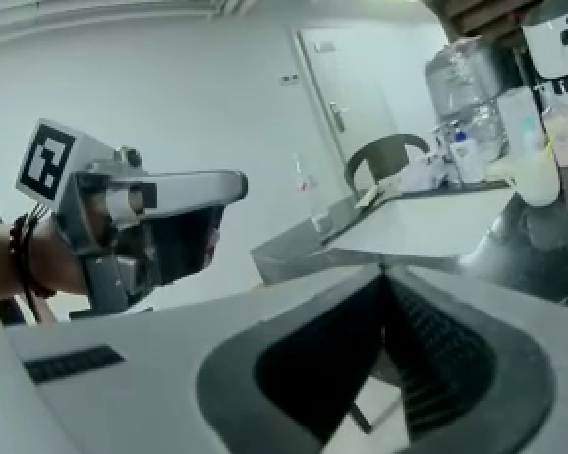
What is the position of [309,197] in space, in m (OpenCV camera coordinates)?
(0.080, -0.093, 0.988)

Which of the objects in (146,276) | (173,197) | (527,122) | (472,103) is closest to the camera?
(173,197)

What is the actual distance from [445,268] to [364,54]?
343.0 centimetres

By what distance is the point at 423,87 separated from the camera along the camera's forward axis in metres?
3.496

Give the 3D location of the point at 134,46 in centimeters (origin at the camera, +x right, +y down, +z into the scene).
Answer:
(-131.3, -131.9, 214.6)

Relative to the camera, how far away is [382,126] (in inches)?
125.96

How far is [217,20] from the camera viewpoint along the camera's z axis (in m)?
2.364

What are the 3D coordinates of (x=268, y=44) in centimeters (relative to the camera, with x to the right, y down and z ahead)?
(-25.0, -171.7, 258.2)

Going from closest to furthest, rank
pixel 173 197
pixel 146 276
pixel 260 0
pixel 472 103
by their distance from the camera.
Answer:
pixel 173 197 < pixel 146 276 < pixel 472 103 < pixel 260 0

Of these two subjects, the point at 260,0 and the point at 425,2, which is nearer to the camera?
the point at 425,2

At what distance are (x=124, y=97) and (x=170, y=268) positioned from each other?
7.927 feet

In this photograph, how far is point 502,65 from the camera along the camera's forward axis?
4.094 feet

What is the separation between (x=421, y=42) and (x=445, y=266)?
14.576 ft

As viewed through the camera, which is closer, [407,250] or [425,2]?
[407,250]

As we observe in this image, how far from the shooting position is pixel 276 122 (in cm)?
267.4

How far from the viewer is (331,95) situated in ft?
9.476

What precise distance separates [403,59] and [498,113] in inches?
101.76

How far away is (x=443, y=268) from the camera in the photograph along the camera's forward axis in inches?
16.83

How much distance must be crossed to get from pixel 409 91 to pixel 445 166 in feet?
10.844

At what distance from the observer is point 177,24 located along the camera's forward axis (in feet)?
7.365

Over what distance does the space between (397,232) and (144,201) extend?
54.9cm

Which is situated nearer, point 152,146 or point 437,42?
point 152,146

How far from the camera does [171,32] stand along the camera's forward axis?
2239 millimetres
